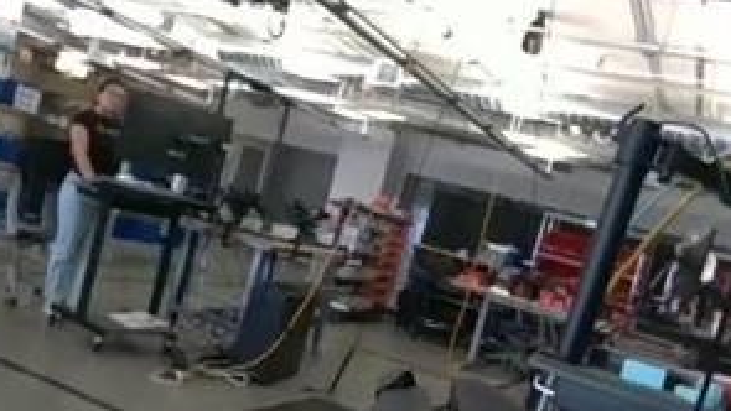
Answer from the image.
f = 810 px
does point (177, 3) sit further than 10 meters away from the lens
Yes or no? -> No
What's the distance between point (474, 80) and point (494, 186)? -> About 0.74 meters
Looking at this photo, what's the depth of point (494, 186)? -> About 5.60 meters
How far does point (353, 77) lie from the point of view of this shot? -> About 5.68 meters
Quick one: depth of point (474, 80)? -> About 5.54 meters
What is the true 3D distance from point (392, 85) to point (412, 310)? -> About 1.56 meters
Work out how far point (690, 70) is from the camera's viewpoint. -> About 5.15 meters
